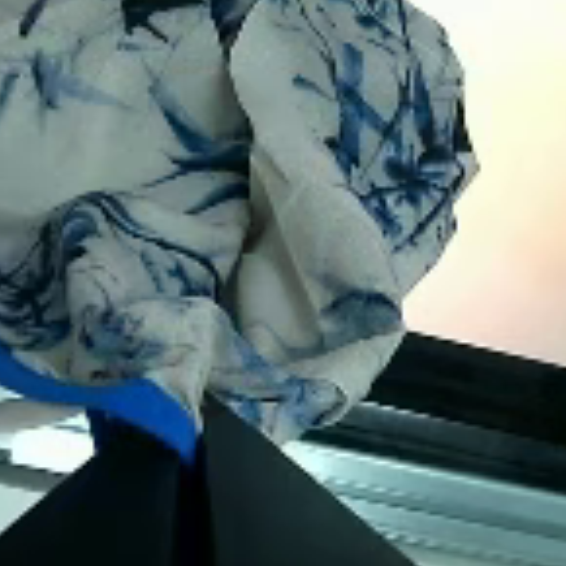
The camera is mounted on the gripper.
> What depth would a depth sensor at the camera report for the point at (540, 169)? Answer in mm.
363mm
> What depth would a depth sensor at the camera report for the point at (540, 556)? Answer in mm.
426mm
> What depth would a depth sensor at the camera report for the point at (532, 411)? Answer in mm.
402mm
> What depth would a depth sensor at the camera report for the point at (443, 325)? Answer in mm.
380mm
> What depth would a depth sensor at the camera report for the point at (419, 357)? Answer in mm.
388mm
> What depth would a depth sensor at the camera report for the point at (564, 56)? Answer in mm.
350mm
> From this vantage point, how far off is the point at (497, 325)? Answer in mm.
382mm
